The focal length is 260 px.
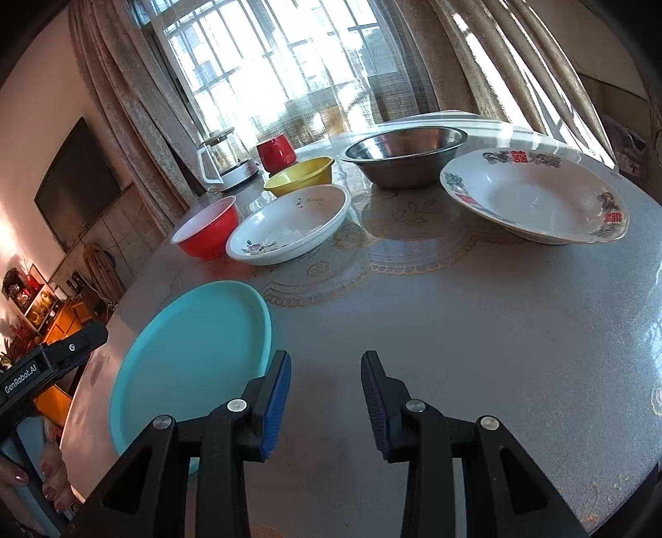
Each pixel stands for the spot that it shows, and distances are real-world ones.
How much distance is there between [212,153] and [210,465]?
28.03 inches

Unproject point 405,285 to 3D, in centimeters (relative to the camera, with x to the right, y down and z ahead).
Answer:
(5.8, -0.2, 17.6)

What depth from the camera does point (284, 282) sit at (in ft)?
0.751

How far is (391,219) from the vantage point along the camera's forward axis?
245mm

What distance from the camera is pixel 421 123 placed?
1.817ft

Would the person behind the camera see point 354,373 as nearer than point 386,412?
No

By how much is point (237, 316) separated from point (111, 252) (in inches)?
68.87

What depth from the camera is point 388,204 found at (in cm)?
26.9

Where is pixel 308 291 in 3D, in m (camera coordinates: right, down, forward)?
(-0.013, 0.002, 0.208)

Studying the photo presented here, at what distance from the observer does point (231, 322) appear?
0.689 ft

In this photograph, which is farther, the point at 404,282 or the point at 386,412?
the point at 404,282

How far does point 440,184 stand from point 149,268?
0.551 m

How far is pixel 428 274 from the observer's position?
0.176 m

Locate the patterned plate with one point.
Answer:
(534, 195)

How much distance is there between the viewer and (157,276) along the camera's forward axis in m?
0.388

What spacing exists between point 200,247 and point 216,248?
2.3 cm

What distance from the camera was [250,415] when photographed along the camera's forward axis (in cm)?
7.2

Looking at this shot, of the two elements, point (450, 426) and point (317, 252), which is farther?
point (317, 252)
